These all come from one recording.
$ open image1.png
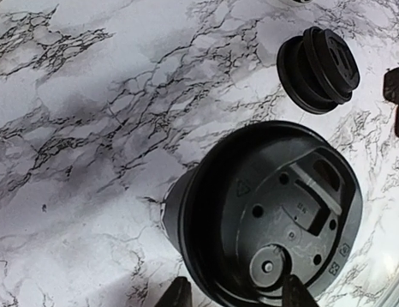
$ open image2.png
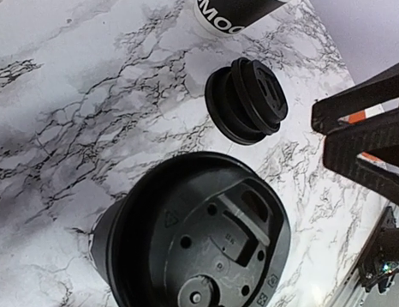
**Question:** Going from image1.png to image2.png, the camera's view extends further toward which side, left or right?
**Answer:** right

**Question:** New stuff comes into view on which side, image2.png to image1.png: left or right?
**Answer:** left

